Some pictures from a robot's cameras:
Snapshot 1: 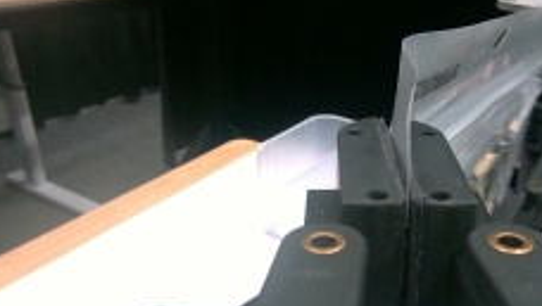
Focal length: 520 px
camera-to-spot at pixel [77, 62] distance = 2.54 meters
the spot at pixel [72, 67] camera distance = 2.52 meters
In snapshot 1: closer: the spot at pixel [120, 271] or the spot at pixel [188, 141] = the spot at pixel [120, 271]
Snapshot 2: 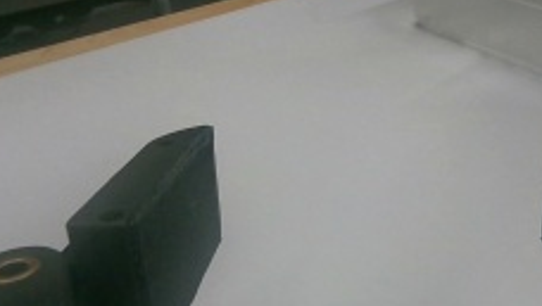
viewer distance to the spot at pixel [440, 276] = 0.22 meters
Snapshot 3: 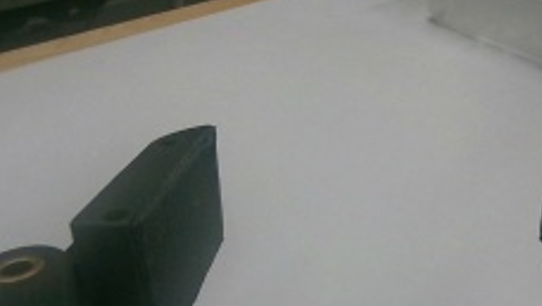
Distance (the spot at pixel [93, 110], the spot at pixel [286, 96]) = 0.12 meters
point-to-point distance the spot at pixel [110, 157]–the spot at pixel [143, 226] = 0.23 meters
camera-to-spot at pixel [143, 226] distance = 0.08 meters
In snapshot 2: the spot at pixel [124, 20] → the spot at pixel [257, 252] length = 2.04 meters
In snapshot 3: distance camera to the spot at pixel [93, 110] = 0.35 meters
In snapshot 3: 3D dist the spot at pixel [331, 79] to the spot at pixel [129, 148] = 0.15 meters
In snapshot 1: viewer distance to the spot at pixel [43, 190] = 1.90 meters
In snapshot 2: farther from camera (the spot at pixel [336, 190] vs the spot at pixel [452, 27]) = the spot at pixel [452, 27]
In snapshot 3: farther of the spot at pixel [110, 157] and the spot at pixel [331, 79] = the spot at pixel [331, 79]
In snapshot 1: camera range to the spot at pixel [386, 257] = 0.08 meters
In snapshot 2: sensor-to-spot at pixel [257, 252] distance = 0.24 meters
